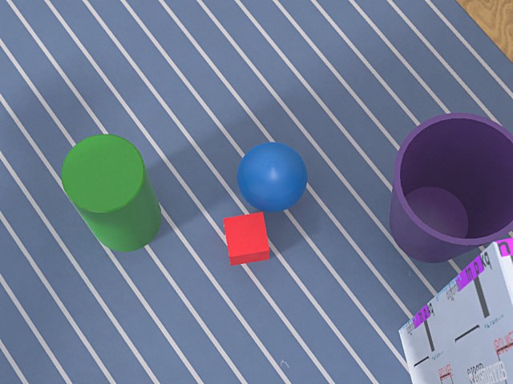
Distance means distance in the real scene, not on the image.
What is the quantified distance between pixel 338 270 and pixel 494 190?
97 mm

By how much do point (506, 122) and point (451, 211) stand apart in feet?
0.224

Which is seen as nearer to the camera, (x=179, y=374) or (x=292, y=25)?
(x=179, y=374)

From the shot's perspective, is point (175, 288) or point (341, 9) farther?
point (341, 9)

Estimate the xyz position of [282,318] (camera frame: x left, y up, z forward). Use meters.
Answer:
(-0.015, -0.071, 0.486)

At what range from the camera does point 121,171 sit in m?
0.425

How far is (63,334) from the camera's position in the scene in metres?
0.483

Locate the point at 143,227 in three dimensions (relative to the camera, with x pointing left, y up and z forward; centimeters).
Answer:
(6.1, -1.9, 46.7)

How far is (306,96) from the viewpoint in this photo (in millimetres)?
526

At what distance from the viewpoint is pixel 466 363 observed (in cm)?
35.5

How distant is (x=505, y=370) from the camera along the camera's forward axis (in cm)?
30.6

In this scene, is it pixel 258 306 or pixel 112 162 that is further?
pixel 258 306

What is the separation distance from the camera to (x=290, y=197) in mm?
477

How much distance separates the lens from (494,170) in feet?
1.491

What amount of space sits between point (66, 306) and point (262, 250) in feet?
0.377

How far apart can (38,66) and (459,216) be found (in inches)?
10.56

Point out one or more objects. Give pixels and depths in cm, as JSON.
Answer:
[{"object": "cube", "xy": [246, 238], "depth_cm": 47.6}, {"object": "ball", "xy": [272, 177], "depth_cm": 47.0}]

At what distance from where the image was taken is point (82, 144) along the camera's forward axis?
1.407 ft
